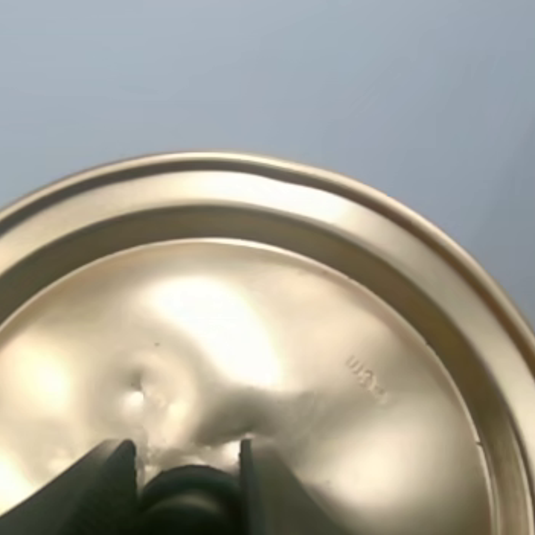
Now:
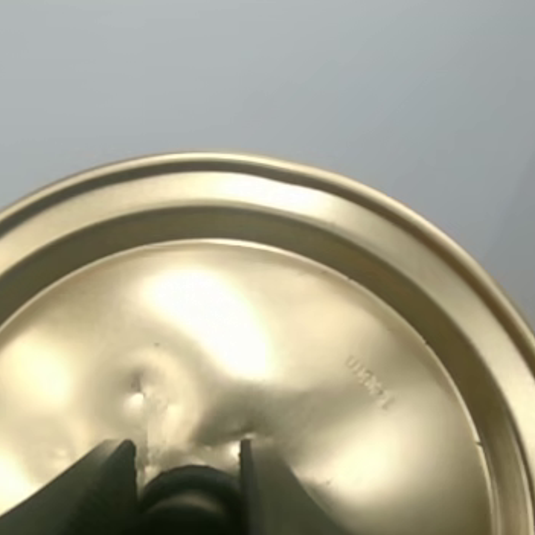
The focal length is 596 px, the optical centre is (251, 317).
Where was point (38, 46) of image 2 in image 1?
out of view
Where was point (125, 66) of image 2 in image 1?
[99, 13]
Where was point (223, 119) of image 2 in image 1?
[206, 76]
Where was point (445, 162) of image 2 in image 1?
[442, 127]
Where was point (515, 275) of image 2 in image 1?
[511, 248]
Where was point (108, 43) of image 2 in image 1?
out of view
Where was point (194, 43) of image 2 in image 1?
out of view
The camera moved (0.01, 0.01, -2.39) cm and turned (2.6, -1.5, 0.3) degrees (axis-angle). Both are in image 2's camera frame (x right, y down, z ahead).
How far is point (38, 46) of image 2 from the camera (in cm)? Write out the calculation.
Match in image 1: out of view, so can't triangulate
Depth: about 34.1 cm
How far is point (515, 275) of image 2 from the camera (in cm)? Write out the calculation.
Match in image 1: (511, 248)
Lens distortion: small
Corrected for the turn = (511, 248) rotated by (-2.6, 1.5, -0.3) degrees = (528, 273)
Shift in x = 528 - 515 = 13 px
Pixels from centre = 528 - 251 = 277 px
Depth = (focal length * move right - pixels from centre * move ahead) / shift = (596 * 0.01 - 277 * (-2.39)) / 13 = (5.96 - (-662.03)) / 13 = 667.99 / 13 = 51.4 cm
